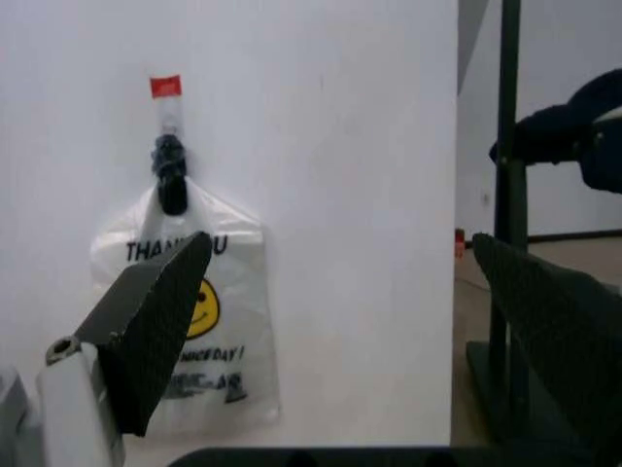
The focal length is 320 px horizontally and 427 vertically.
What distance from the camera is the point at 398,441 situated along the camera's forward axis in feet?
2.089

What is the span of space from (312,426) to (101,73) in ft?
2.003

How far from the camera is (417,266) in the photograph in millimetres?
607

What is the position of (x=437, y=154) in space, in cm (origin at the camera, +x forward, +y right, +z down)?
(59.1, 24.6, -11.5)

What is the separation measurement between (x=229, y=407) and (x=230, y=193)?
29.4 centimetres

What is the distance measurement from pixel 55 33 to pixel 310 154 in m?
0.445

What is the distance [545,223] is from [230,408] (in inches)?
93.28

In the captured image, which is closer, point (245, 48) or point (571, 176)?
point (245, 48)

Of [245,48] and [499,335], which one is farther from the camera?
[499,335]

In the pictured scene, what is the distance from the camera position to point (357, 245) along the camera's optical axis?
0.592 m

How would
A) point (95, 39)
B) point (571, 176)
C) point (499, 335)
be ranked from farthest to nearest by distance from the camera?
point (571, 176) → point (499, 335) → point (95, 39)

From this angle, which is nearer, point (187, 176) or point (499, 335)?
point (187, 176)

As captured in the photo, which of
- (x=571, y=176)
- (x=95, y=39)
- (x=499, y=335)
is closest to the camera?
(x=95, y=39)

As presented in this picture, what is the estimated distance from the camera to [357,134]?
1.880ft

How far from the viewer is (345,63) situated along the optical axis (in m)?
0.560

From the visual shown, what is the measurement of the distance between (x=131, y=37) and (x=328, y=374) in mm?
570

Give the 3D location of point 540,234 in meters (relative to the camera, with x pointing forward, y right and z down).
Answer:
(2.138, 1.606, -0.005)

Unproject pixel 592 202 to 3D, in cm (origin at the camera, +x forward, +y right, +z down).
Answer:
(212.9, 195.6, -17.0)

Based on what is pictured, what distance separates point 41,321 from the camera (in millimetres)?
556

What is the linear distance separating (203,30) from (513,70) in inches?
37.11

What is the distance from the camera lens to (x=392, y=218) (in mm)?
594

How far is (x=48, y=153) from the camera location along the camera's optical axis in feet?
1.741

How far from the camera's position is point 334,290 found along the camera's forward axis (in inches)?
23.50
